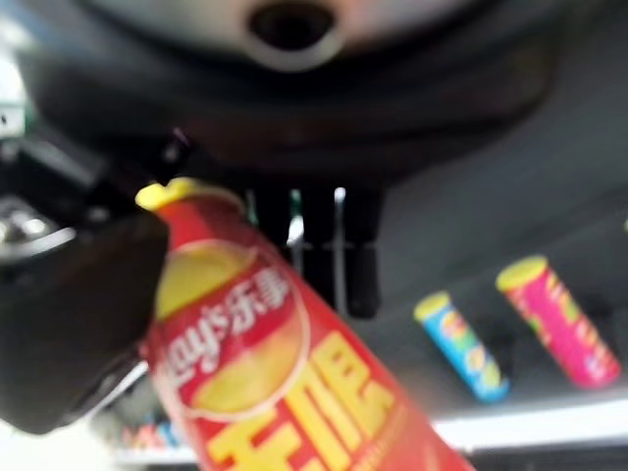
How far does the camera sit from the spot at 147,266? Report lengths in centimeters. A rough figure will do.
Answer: 7
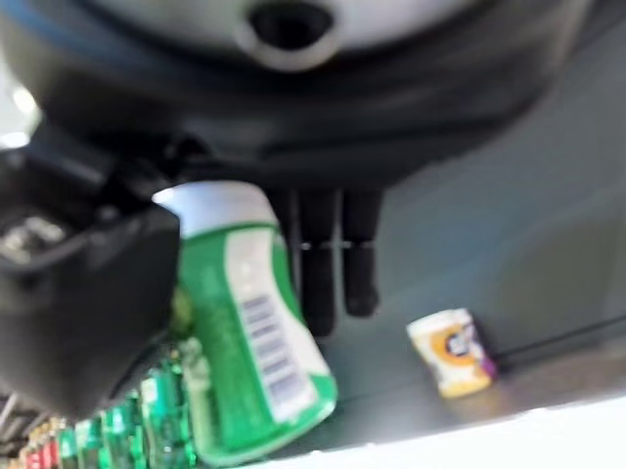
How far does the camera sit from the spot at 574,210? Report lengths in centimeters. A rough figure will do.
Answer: 34
